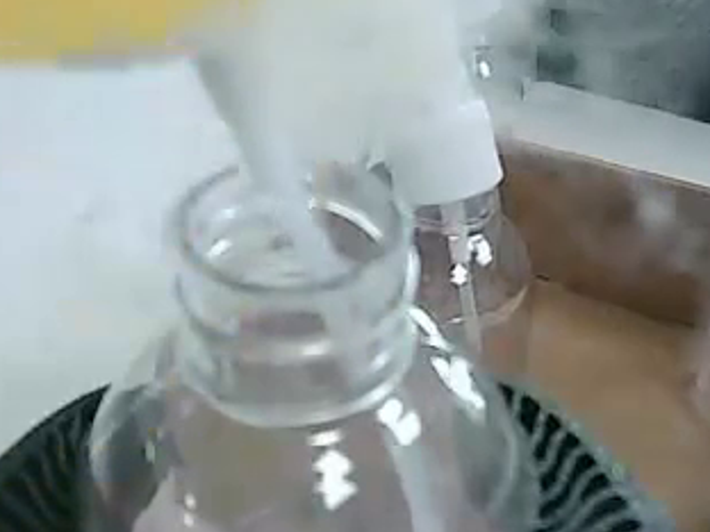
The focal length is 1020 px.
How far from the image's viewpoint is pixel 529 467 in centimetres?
10.9

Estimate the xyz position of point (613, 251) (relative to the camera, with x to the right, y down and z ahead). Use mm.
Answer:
(95, -6, 379)

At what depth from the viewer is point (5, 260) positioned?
0.425 m

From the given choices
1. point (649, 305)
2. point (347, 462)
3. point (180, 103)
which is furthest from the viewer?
point (180, 103)

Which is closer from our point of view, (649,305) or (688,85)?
(649,305)

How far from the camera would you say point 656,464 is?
343 mm

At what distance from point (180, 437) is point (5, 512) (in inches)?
0.71

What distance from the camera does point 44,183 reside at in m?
0.474

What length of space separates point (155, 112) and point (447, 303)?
0.327 meters

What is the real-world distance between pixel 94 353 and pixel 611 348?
0.629 ft

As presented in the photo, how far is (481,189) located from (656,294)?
0.179 m

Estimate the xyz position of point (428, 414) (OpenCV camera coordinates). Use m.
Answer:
(0.007, 0.015, 0.104)

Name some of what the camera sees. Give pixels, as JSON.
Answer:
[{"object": "clear bottle", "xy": [301, 458]}]

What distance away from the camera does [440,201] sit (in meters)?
0.229

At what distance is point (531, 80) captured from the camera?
0.574 m

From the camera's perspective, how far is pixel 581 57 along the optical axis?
56.6 centimetres

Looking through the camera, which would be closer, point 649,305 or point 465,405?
point 465,405

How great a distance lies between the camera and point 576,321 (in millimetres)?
392
